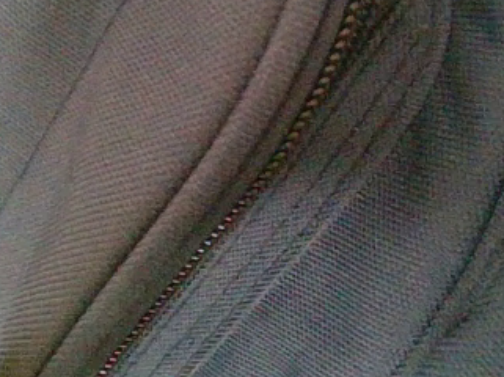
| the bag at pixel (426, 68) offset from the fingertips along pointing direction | 0.7 in |
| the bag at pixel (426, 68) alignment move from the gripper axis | right by 1.0 in, then up by 1.4 in |
